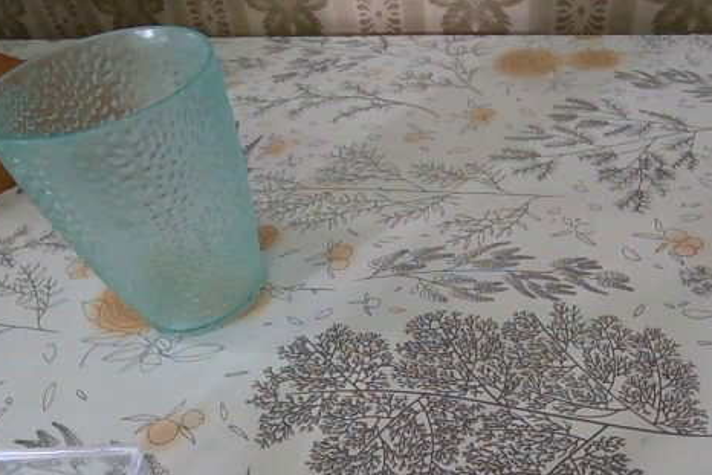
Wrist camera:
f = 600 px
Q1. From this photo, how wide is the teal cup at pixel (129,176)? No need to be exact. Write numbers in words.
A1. seven centimetres

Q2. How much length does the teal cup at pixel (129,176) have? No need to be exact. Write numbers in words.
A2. eleven centimetres

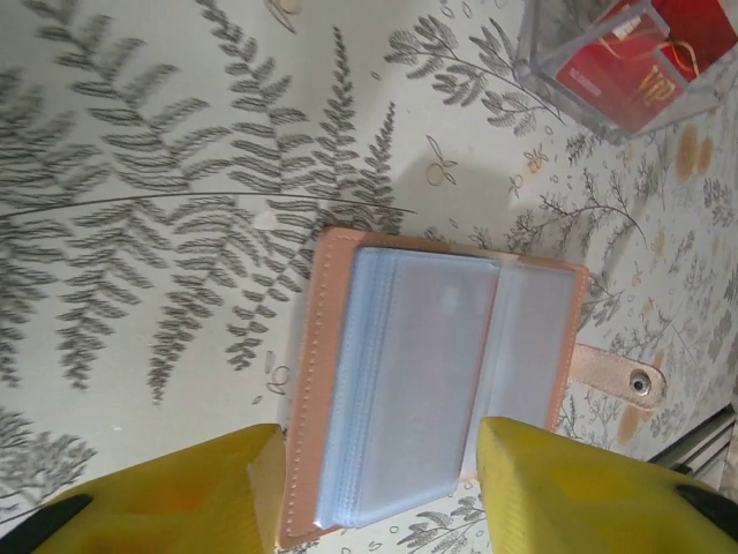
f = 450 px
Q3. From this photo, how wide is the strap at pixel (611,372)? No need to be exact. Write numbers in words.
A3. two centimetres

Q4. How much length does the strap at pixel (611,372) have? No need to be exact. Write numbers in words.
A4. five centimetres

